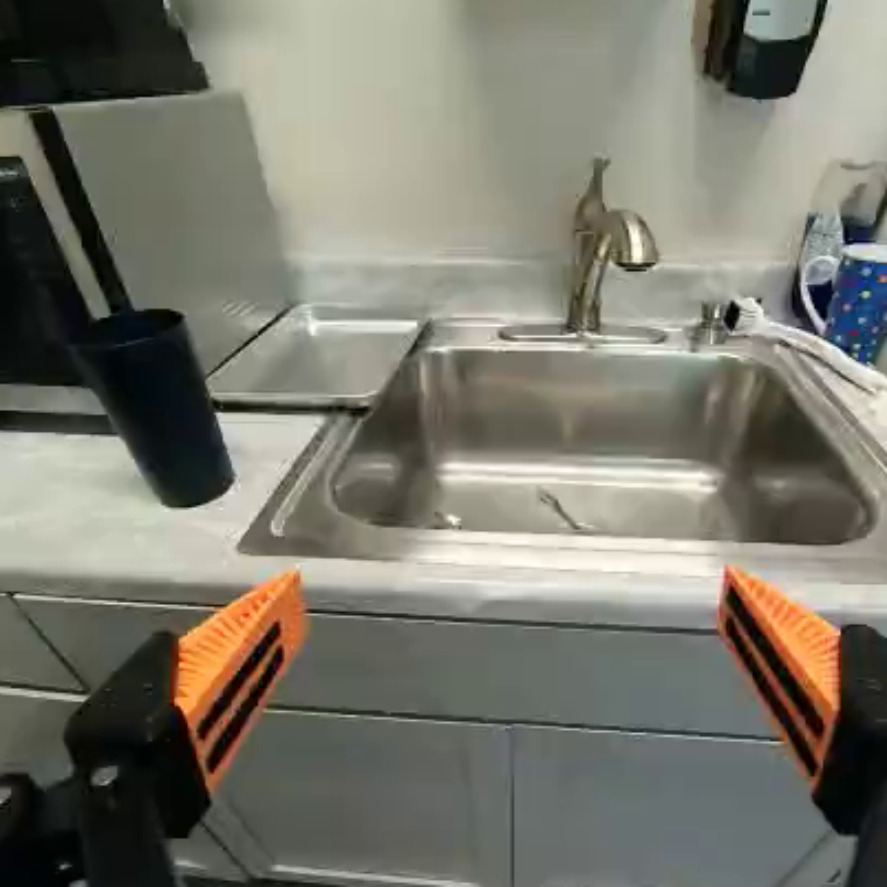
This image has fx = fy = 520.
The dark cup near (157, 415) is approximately 82 millimetres in width.
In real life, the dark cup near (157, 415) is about 175 millimetres long.
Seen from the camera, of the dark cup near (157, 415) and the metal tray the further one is the metal tray.
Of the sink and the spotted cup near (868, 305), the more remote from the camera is the spotted cup.
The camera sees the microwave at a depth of 541 millimetres.
